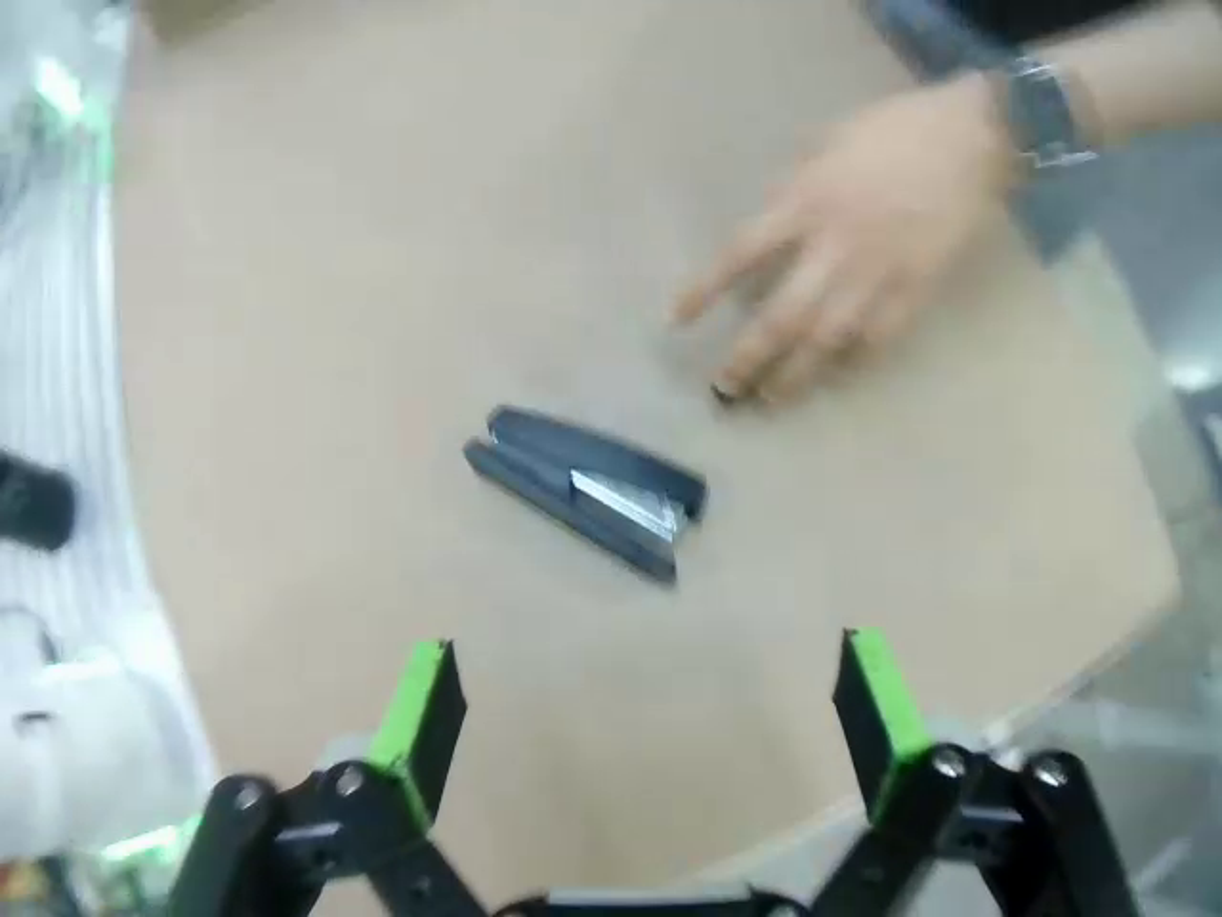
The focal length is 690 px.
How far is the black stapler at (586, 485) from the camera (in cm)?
34.2
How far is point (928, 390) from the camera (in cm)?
37.0
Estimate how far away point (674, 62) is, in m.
0.420
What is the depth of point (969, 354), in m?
0.375
